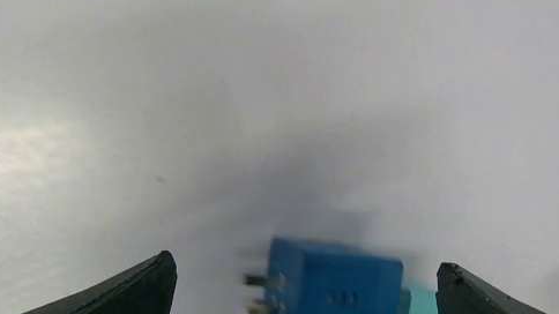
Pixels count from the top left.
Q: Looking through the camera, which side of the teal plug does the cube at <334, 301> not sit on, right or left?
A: right
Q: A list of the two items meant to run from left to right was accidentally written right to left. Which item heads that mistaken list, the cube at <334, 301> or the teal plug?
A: the teal plug
